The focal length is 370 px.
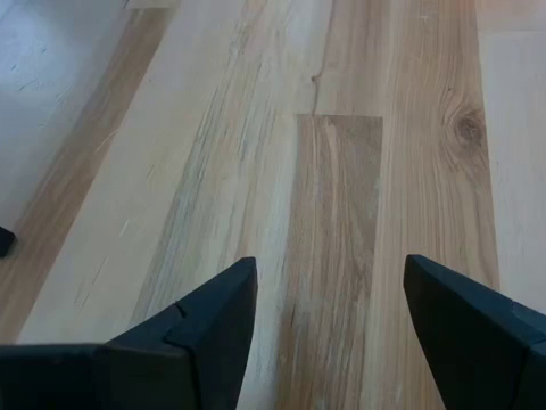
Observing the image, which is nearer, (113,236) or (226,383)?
(226,383)

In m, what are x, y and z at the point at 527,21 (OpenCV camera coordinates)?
(0.130, -0.094, 0.179)

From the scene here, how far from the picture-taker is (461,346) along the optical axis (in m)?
0.073

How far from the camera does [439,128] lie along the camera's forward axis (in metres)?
0.157

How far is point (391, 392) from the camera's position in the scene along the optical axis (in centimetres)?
11.2

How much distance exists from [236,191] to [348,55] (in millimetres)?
95

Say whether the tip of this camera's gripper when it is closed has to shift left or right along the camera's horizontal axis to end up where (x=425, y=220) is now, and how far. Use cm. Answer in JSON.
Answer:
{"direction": "right", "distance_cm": 4.2}

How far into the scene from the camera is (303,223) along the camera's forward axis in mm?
147

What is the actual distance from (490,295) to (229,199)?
0.355ft

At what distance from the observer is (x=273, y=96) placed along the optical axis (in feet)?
0.603

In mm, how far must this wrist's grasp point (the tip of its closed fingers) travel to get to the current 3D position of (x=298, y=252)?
34

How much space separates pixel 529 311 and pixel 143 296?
0.126 meters

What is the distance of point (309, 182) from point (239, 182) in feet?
0.101

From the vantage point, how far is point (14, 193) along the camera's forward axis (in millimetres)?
183

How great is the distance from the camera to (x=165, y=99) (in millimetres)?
196

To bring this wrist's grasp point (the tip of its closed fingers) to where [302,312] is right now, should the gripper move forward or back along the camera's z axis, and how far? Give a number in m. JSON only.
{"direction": "forward", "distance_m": 0.021}

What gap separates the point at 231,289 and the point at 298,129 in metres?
0.106

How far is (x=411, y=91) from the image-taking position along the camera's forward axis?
0.557ft

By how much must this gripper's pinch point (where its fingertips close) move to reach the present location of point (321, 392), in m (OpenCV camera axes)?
(-0.002, 0.040, 0.008)

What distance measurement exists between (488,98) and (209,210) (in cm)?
13.3

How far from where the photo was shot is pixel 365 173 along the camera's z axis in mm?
153

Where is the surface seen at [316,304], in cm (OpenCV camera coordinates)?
(1.6, 3.5, 13.0)

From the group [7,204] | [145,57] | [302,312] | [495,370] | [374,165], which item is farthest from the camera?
[145,57]

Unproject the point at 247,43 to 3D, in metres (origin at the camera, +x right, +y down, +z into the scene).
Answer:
(-0.014, -0.090, 0.207)

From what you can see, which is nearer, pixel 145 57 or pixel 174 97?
pixel 174 97

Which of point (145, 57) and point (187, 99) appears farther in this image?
point (145, 57)

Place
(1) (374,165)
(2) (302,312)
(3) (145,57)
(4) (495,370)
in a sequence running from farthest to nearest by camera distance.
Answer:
(3) (145,57) → (1) (374,165) → (2) (302,312) → (4) (495,370)
